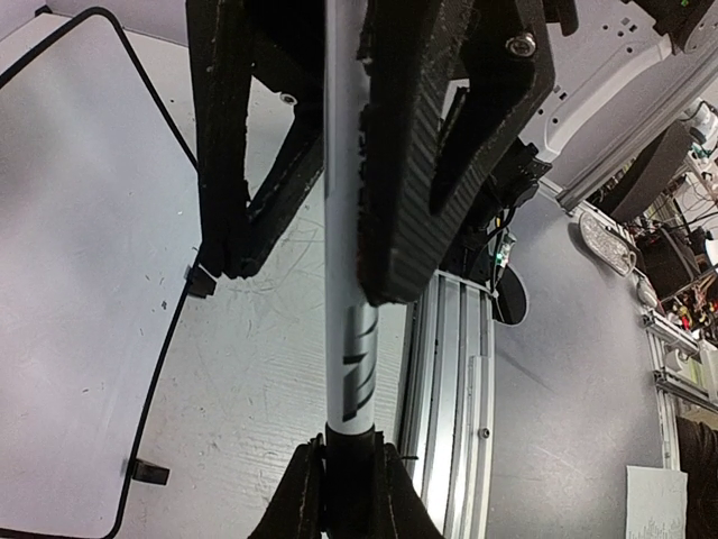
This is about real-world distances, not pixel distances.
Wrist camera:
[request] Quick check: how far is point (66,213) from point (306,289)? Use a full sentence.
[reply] Measured point to point, point (66,213) and point (306,289) are 23.0 cm apart.
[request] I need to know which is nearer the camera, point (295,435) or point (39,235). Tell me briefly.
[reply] Depth-wise, of point (295,435) and point (39,235), the nearer is point (39,235).
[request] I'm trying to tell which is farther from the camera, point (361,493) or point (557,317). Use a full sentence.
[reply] In this photo, of point (361,493) and point (557,317), the more distant one is point (557,317).
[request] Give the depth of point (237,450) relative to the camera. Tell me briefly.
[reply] Point (237,450) has a depth from the camera of 26.4 cm.
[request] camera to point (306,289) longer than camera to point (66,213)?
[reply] yes
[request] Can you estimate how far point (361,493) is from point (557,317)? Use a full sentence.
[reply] The segment joining point (557,317) and point (361,493) has a length of 49.7 cm.
